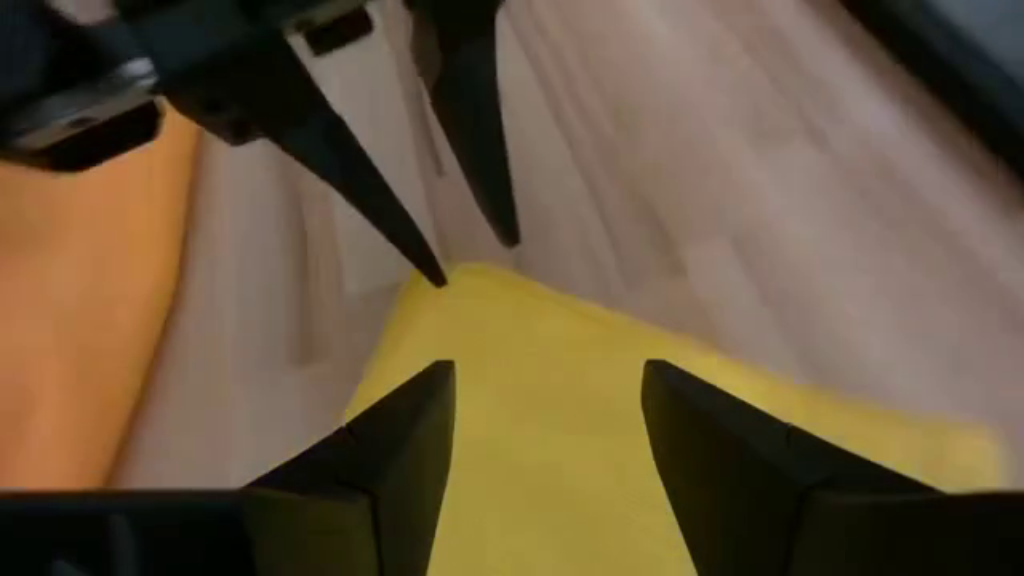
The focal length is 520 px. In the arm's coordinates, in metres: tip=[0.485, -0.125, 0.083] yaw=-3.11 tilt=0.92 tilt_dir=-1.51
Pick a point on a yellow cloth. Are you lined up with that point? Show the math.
Yellow cloth: pixel (556, 504)
Going straight down, the gripper lands at: (549, 468)
Offset right in the image ≈ 0.002 m
Offset up in the image ≈ -0.012 m
Image right, in the arm's axes = (cos(yaw), sin(yaw)) = (cos(-3.11), sin(-3.11)) = (-1.000, -0.032)
Image up, in the arm's axes = (-sin(yaw), cos(yaw)) = (0.032, -1.000)
Move = offset right · image right + offset up · image up = 0.002 · (-1.000, -0.032) + (-0.012) · (0.032, -1.000) = (-0.002, 0.012) m
New position = tip + move = (0.485, -0.125) + (-0.002, 0.012) = (0.483, -0.113) m
Distance to move = √((-0.002)² + 0.012²) = 0.012 m
Lined up (within 0.02 m)? 0.012 < 0.02, so yes
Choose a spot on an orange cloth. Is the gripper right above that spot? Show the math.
Orange cloth: pixel (93, 223)
Going straight down, the gripper lands at: (549, 468)
Offset right in the image ≈ -0.192 m
Offset up in the image ≈ 0.099 m
Image right, in the arm's axes = (cos(yaw), sin(yaw)) = (cos(-3.11), sin(-3.11)) = (-1.000, -0.032)
Image up, in the arm's axes = (-sin(yaw), cos(yaw)) = (0.032, -1.000)
Move = offset right · image right + offset up · image up = -0.192 · (-1.000, -0.032) + 0.099 · (0.032, -1.000) = (0.195, -0.093) m
New position = tip + move = (0.485, -0.125) + (0.195, -0.093) = (0.680, -0.218) m
Distance to move = √(0.195² + (-0.093)²) = 0.216 m
Lined up (within 0.02 m)? 0.216 ≥ 0.02, so no
